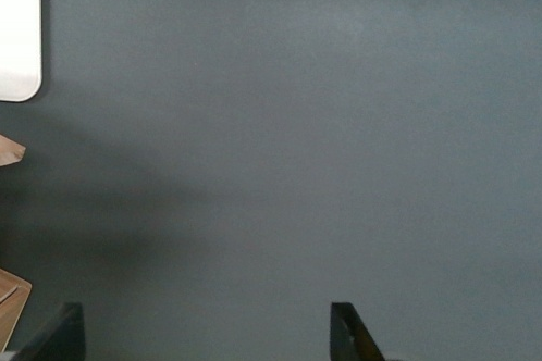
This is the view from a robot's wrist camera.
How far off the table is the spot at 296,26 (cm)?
about 0.0cm
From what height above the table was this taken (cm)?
about 56.8cm
